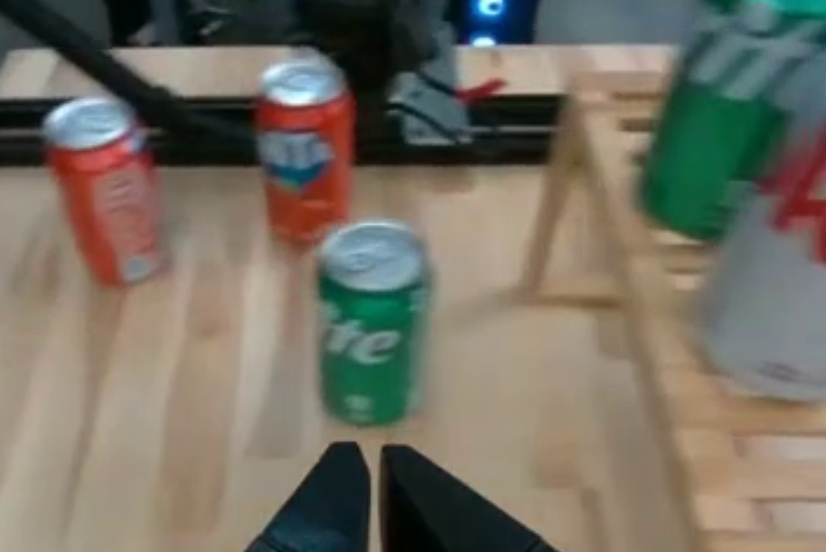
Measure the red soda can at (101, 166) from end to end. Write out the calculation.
Real span ~ 12.5 cm
Edge pixels: (82, 100), (136, 280)
Apparent span = sqrt((136 - 82)**2 + (280 - 100)**2) = 188 px
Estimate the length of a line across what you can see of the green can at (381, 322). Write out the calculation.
Real span ~ 5.4 cm
Edge pixels: (322, 322), (425, 322)
Apparent span = 425 - 322 = 103 px
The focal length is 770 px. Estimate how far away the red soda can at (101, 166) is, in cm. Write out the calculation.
Distance from the camera = focal length * real span / apparent span = 770 * 12.5 / 188 = 51.2 cm
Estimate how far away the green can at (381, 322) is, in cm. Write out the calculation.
Distance from the camera = focal length * real span / apparent span = 770 * 5.4 / 103 = 40.4 cm
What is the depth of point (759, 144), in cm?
28.0
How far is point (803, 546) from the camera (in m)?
0.24
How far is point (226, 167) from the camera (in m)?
0.64
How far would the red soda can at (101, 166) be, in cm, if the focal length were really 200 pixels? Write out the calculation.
Distance from the camera = focal length * real span / apparent span = 200 * 12.5 / 188 = 13.3 cm
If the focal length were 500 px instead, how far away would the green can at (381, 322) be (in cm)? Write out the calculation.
Distance from the camera = focal length * real span / apparent span = 500 * 5.4 / 103 = 26.2 cm
